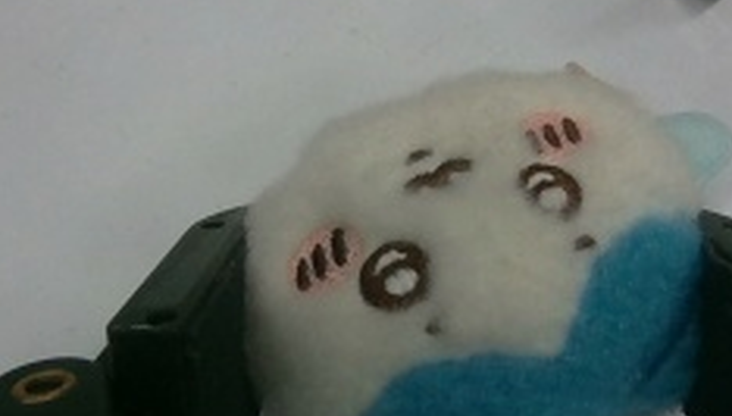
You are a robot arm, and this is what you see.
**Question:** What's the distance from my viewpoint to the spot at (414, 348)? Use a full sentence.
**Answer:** Relative to the camera, the spot at (414, 348) sits at a depth of 2.8 inches.

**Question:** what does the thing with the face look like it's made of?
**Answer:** soft, fuzzy fabric

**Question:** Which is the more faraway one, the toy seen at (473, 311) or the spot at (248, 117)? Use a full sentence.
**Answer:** From the camera's viewpoint, the farther of the toy seen at (473, 311) and the spot at (248, 117) is the spot at (248, 117).

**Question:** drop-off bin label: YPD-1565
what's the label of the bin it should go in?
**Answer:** it should go in the bin labelled YPD-1565.

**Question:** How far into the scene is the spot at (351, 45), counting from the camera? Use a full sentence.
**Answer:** The estimated depth of the spot at (351, 45) from the camera is 5.8 inches.

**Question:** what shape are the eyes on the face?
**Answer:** they're round.

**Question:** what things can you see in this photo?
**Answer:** there's a plush toy with a face, dark gripper parts on either side of it, and a pale surface behind.

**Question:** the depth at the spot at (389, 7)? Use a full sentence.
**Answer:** The range from the camera to the spot at (389, 7) is 5.9 inches.

